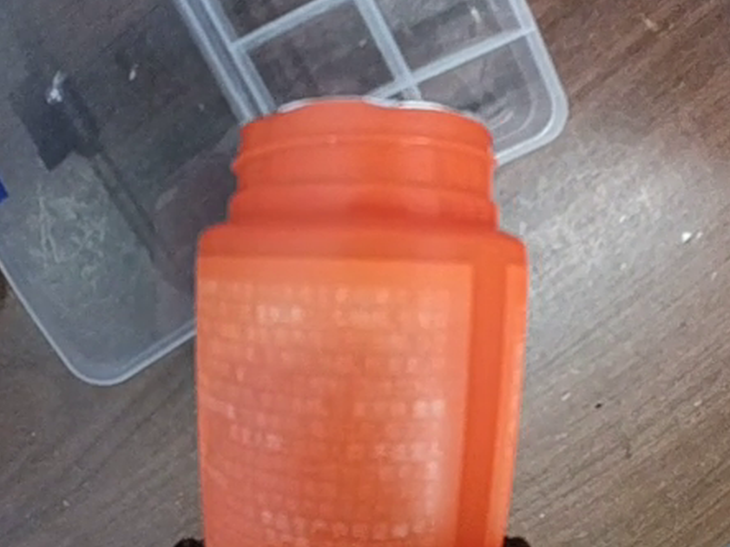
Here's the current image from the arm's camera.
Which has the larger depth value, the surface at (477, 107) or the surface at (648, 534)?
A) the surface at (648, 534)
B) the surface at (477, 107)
A) the surface at (648, 534)
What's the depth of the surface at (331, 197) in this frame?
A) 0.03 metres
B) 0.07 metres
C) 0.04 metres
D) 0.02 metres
B) 0.07 metres
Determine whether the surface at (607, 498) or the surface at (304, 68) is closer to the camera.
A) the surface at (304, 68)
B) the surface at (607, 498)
A) the surface at (304, 68)
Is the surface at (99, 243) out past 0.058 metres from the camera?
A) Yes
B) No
A) Yes
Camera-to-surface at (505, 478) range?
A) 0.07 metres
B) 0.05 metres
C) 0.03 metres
A) 0.07 metres
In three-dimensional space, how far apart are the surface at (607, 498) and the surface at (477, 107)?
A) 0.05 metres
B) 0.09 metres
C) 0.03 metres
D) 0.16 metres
D) 0.16 metres
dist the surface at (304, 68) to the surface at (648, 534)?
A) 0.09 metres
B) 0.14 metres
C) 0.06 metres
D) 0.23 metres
D) 0.23 metres
